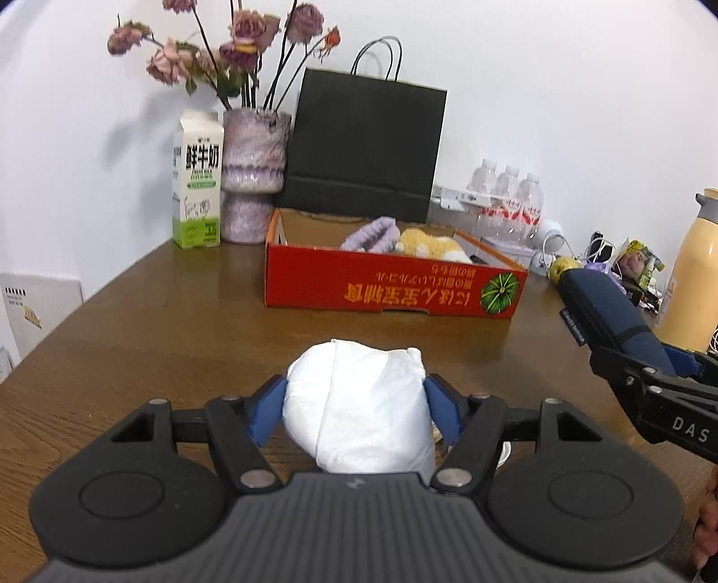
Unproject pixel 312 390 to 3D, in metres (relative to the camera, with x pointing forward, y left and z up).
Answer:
(0.136, 0.019, -0.038)

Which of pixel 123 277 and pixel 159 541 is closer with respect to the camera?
pixel 159 541

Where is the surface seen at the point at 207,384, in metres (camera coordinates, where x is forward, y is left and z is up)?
(0.229, 0.112, -0.064)

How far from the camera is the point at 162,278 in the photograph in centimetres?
38.7

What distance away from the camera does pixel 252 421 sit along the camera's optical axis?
4.04 inches

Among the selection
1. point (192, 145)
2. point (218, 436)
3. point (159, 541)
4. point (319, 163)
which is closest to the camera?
point (159, 541)

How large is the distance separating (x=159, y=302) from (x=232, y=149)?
0.993 feet

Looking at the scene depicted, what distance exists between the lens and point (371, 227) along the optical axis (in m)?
0.467

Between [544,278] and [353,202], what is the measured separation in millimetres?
461

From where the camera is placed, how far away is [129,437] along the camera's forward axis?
0.072 meters

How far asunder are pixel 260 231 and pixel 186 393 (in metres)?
0.409

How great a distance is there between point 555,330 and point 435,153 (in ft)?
1.162

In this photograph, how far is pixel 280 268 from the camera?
339mm

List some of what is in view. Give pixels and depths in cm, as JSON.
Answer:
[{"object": "milk carton", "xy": [198, 180], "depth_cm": 47.4}, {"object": "red cardboard box", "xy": [391, 287], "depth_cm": 37.1}, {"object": "wooden table", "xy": [135, 323], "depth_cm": 28.1}, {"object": "black paper bag", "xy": [366, 148], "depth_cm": 53.0}, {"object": "purple vase", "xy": [254, 175], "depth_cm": 51.4}]

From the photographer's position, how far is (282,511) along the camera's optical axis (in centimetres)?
4.9

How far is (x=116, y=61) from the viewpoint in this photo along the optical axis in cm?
46.1

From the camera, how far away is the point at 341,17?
507 mm

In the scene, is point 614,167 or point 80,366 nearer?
point 80,366
